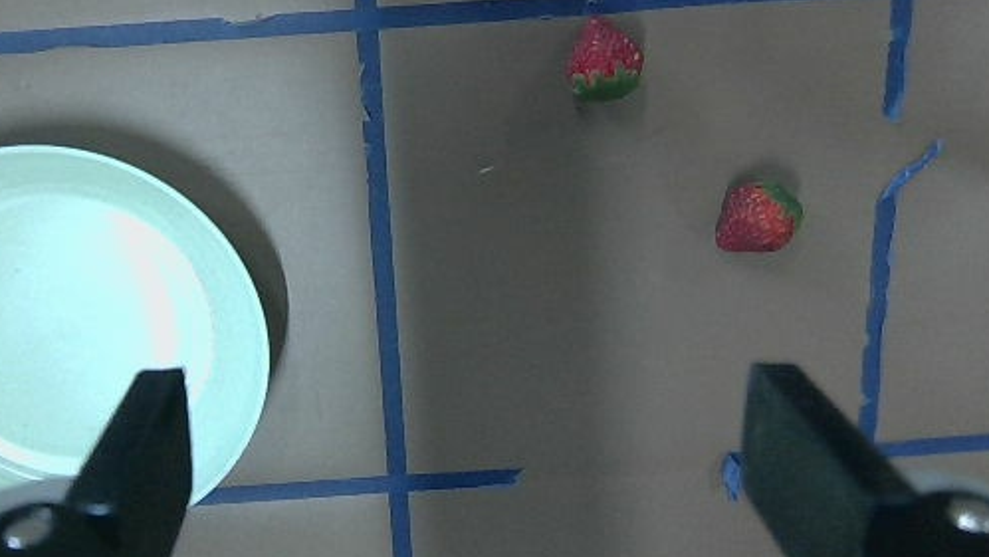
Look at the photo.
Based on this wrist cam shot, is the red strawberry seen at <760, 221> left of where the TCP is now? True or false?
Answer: false
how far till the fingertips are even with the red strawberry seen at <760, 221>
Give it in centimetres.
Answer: 24.8 centimetres
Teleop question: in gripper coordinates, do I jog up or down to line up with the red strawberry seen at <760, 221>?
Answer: down
